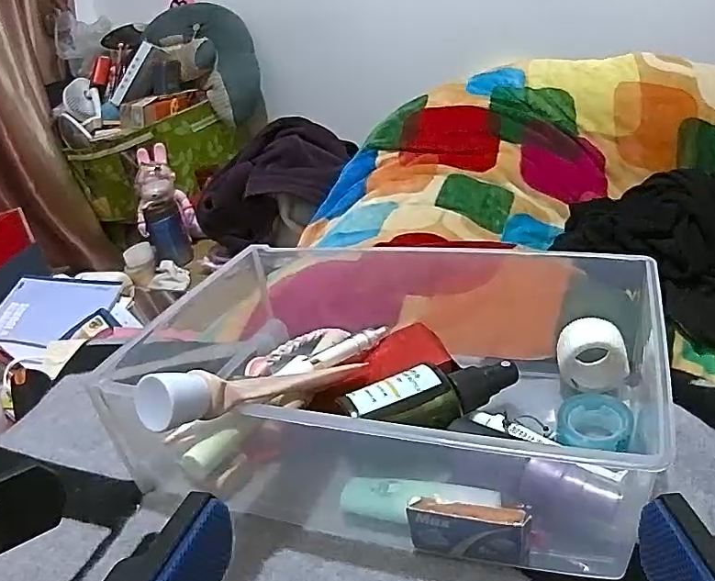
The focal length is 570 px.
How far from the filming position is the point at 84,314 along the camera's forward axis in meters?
0.899

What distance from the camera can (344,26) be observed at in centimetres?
173.4

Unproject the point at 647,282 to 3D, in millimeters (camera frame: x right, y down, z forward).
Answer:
(148, -7, 265)

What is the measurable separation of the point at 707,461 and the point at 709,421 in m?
0.028

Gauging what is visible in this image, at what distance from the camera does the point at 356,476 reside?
209 mm

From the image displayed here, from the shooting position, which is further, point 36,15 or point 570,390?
point 36,15

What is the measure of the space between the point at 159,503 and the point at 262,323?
0.495ft

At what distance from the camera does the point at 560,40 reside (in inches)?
59.38

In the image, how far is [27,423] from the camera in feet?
1.184

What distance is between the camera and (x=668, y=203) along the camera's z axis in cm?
64.0

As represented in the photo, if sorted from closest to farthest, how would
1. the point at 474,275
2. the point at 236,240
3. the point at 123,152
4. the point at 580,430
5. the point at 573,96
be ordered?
the point at 580,430 → the point at 474,275 → the point at 573,96 → the point at 236,240 → the point at 123,152

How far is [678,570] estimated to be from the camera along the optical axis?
7.8 cm

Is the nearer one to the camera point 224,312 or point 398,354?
point 398,354

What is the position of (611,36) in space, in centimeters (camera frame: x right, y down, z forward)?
(71.7, -77.4, 143.6)

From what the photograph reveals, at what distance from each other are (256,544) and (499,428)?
12.8 cm

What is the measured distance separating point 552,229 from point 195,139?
136.3 centimetres

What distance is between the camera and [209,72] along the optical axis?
181.9 cm

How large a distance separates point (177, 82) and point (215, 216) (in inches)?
38.82

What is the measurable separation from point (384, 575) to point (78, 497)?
0.189m

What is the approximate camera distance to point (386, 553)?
0.733ft

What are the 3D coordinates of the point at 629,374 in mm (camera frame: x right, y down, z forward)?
(148, 44, 282)

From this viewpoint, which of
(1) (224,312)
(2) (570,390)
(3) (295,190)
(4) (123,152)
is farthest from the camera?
(4) (123,152)
